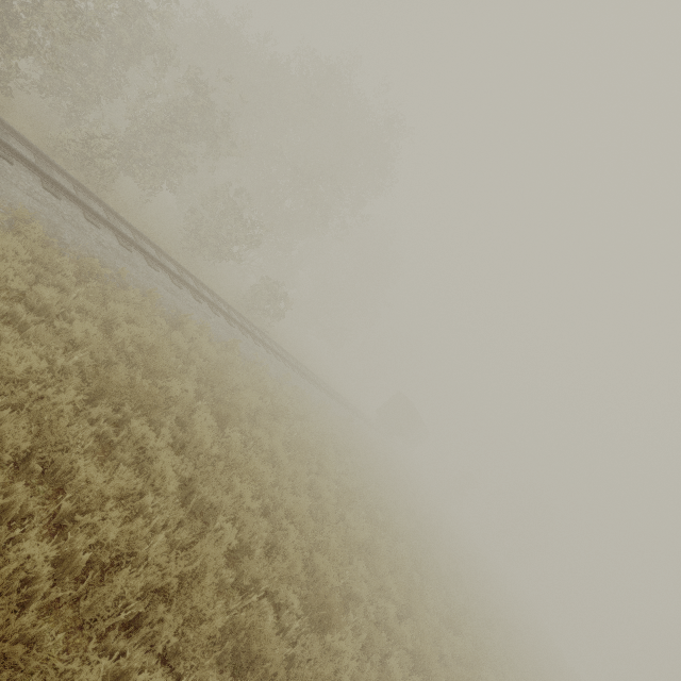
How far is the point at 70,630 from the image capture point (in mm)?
3059

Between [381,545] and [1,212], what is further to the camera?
[381,545]

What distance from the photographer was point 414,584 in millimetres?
10602

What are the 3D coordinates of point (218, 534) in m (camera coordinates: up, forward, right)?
(-2.83, 4.96, -1.77)

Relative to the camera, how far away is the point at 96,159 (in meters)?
12.1

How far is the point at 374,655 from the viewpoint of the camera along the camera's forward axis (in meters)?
6.29

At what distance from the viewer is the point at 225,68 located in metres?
22.5

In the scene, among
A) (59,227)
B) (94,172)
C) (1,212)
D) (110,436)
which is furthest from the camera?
(94,172)

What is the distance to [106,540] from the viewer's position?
3.64 meters

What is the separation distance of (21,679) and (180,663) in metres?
1.40

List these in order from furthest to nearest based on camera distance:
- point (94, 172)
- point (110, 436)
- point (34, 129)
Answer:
point (94, 172), point (34, 129), point (110, 436)

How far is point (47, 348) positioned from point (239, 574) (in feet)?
14.6

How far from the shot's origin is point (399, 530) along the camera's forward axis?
1421cm

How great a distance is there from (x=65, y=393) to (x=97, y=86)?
14.9 metres

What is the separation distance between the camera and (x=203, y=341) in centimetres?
991

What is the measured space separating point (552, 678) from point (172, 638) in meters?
25.6

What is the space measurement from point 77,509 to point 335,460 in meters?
11.0

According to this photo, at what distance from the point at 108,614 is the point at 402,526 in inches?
526

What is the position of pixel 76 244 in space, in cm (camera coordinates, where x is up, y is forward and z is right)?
(217, 768, -597)

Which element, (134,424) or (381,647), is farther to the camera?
(381,647)

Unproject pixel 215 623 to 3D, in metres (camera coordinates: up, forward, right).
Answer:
(-2.99, 3.61, -1.32)

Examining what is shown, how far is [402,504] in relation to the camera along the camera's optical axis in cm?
1816
